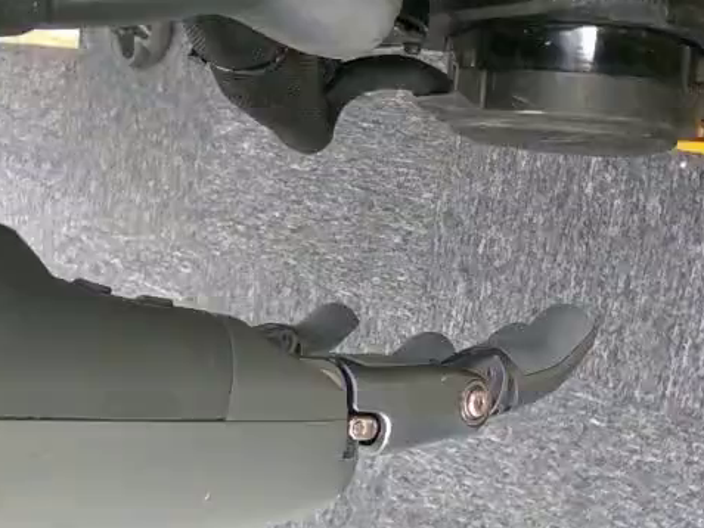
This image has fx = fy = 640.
distance from the spot at (151,96) to the spot at (225,300), in centimetres?
Answer: Around 42.0 cm.
distance from the spot at (242,130) to the spot at (39,214), in centimetres?
Answer: Around 68.6 cm.
distance from the spot at (521,78) to the spot at (484,465), in centimetres?
Answer: Around 76.0 cm.
